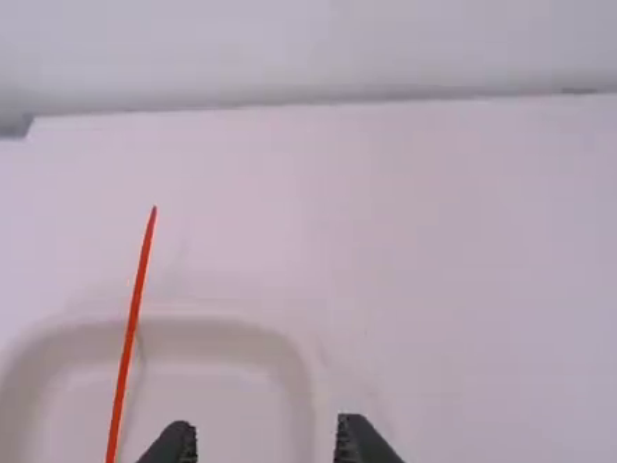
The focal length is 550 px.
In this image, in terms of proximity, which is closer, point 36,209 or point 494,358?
point 494,358

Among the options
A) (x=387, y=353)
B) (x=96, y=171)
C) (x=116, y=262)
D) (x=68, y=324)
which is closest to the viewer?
(x=68, y=324)

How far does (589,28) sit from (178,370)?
18.43 inches

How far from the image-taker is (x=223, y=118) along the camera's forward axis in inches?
20.33

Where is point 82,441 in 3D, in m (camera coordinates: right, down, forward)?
(-0.135, 0.125, 0.311)

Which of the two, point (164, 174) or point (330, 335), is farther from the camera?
point (164, 174)

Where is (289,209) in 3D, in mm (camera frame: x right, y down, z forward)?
(-16, -18, 444)

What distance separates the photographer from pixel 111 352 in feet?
1.108

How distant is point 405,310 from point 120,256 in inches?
8.43

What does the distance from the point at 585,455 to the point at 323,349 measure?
165mm

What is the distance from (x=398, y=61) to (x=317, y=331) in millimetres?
287

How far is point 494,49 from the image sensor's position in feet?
1.725

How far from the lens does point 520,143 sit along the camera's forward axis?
0.507m

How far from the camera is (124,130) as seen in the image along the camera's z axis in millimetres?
500

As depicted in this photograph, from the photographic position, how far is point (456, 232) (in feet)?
1.424

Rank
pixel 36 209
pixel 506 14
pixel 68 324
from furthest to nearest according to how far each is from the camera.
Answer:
pixel 506 14
pixel 36 209
pixel 68 324

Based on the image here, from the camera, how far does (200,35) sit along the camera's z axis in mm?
488

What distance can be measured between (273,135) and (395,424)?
0.280m

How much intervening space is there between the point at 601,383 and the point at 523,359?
0.048 meters

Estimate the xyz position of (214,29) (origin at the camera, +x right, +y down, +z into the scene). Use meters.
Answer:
(-0.084, -0.179, 0.485)

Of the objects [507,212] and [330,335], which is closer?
[330,335]

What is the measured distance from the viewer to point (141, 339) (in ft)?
1.108

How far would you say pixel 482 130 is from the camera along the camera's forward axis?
518 mm
